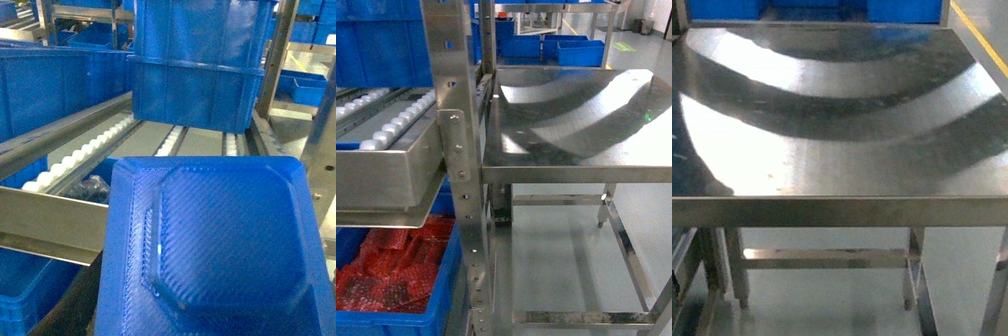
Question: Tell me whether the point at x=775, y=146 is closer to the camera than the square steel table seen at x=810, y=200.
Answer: No

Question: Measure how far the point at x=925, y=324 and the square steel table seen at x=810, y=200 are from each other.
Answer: 0.734 m

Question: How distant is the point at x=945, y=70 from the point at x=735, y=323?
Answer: 0.928 m

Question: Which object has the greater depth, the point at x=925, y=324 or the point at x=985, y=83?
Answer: The point at x=925, y=324

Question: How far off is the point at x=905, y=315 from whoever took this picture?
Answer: 1.409 m

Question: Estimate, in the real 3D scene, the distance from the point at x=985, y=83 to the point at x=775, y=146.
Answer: 0.363 m

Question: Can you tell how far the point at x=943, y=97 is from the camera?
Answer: 0.733 m

